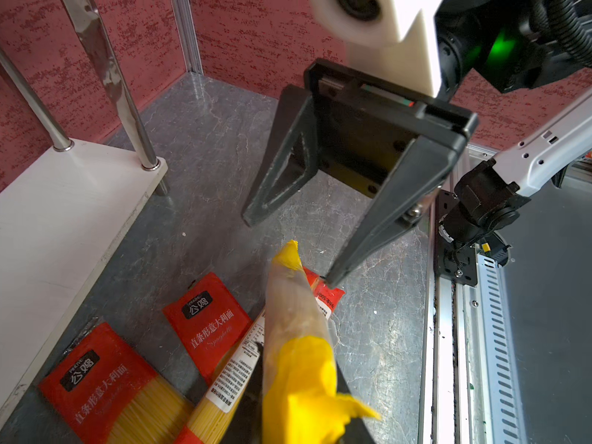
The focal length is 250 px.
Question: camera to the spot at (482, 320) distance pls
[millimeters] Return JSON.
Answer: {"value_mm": 408}

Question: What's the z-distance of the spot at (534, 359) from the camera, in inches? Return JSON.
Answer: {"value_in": 15}

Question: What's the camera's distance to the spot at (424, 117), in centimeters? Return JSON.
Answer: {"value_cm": 13}

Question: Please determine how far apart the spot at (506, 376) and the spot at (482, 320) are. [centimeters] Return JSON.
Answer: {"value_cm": 7}

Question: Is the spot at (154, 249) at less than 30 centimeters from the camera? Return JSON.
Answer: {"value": false}

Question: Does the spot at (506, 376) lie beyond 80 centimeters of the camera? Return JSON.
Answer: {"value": false}

